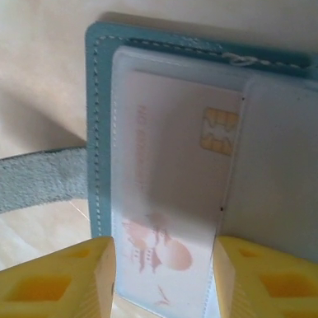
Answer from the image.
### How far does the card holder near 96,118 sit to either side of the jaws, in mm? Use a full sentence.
Lining my fingers up with the card holder near 96,118 takes a sideways move of 20 millimetres left.

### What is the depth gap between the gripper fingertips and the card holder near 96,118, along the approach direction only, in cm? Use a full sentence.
For the fingertips to be even with the card holder near 96,118, the arm must advance 1.9 centimetres.

